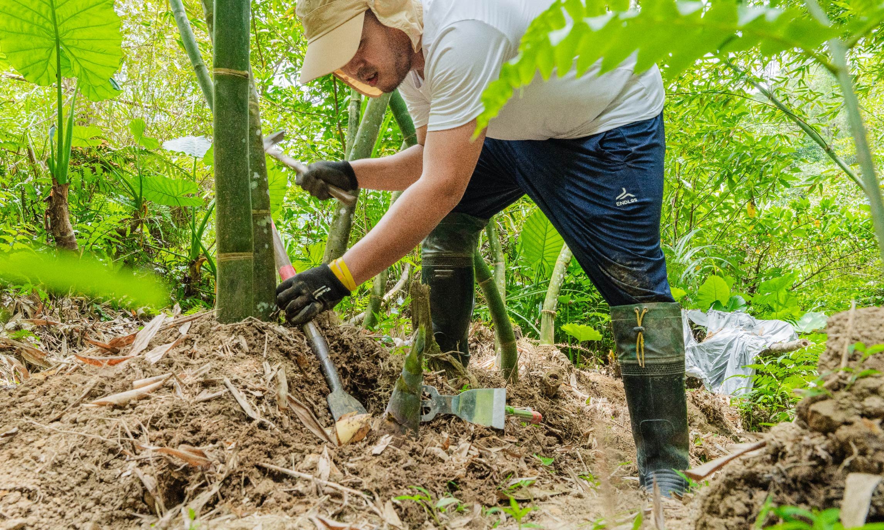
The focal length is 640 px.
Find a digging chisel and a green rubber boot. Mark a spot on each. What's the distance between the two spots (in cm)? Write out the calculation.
Digging chisel: pixel (320, 348), depth ≈ 131.2 cm
Green rubber boot: pixel (655, 389), depth ≈ 128.7 cm
Difference across the image ≈ 68.8 cm
Depth difference = 131.2 − 128.7 = 2.5 cm
Straight-line distance = √(difference across the image² + depth difference²) = √(68.8² + 2.5²) = 68.8 cm
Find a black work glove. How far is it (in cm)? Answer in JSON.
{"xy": [309, 294], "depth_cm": 129.7}
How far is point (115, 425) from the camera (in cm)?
104.5
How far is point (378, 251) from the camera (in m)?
1.281
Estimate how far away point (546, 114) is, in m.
1.336
